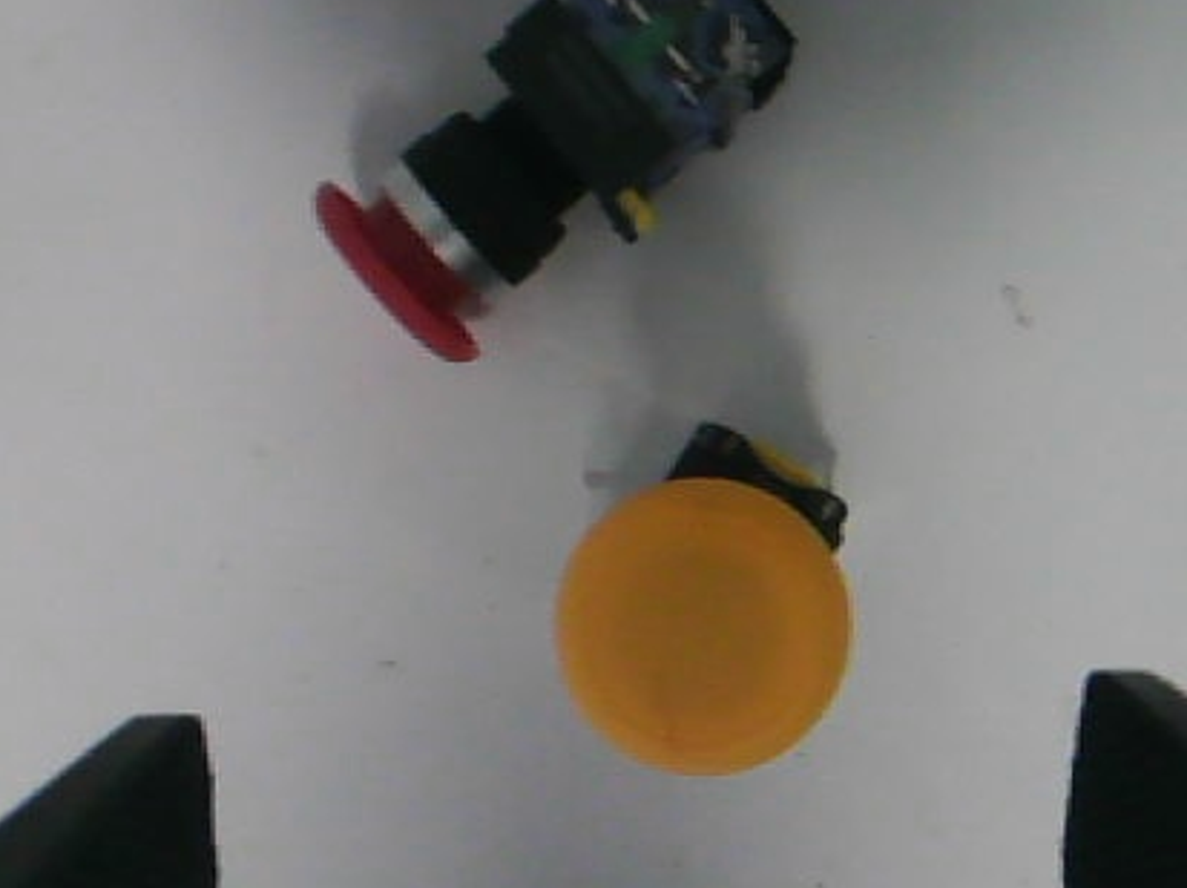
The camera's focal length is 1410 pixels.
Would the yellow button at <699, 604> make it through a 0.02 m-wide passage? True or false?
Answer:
False.
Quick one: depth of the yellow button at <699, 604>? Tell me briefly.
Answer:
Depth: 0.180 m.
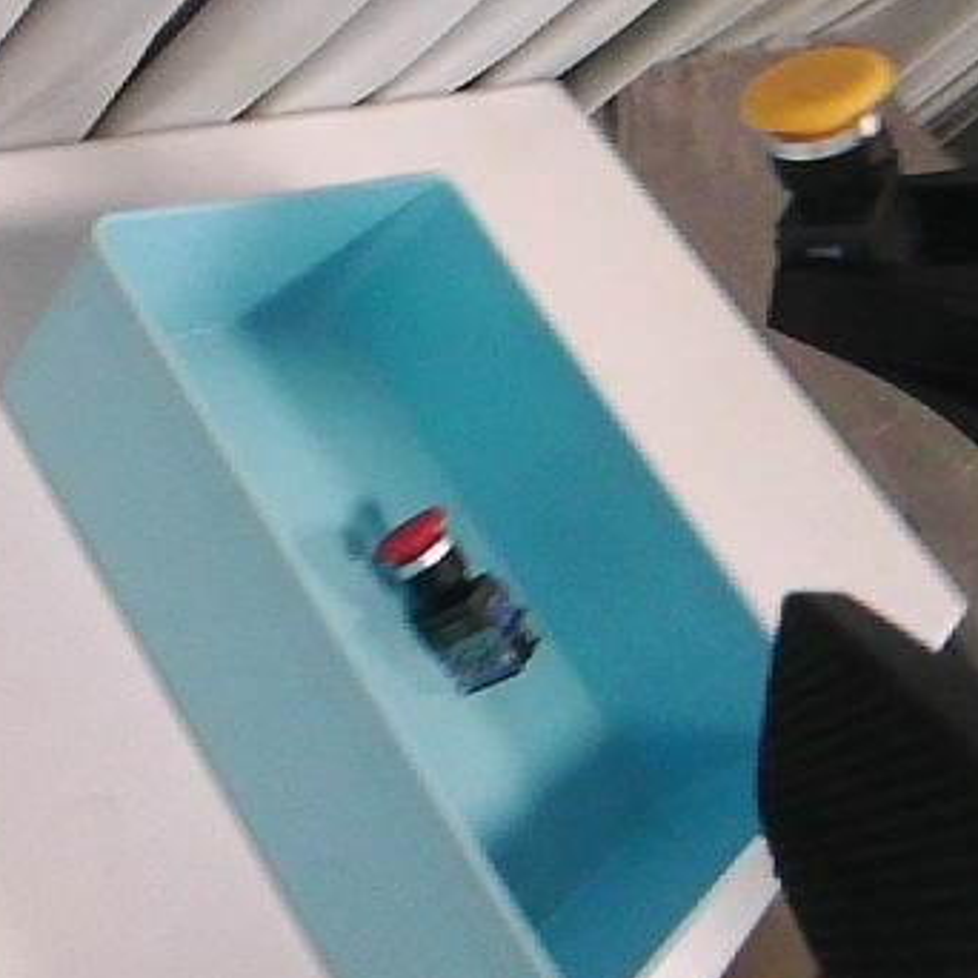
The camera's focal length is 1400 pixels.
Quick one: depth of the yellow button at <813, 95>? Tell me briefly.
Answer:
Depth: 0.372 m.
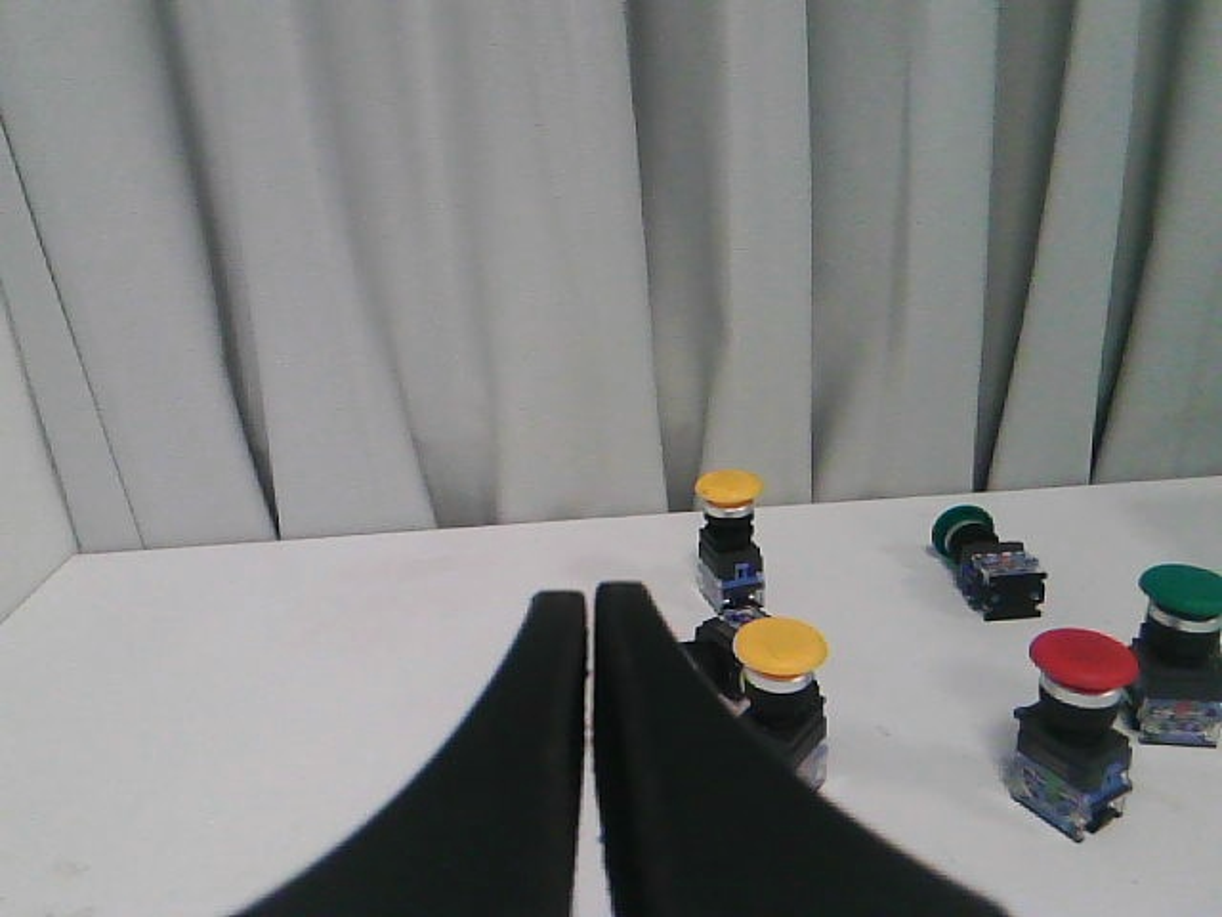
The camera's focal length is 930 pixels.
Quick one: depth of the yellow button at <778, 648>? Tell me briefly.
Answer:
Depth: 0.385 m.
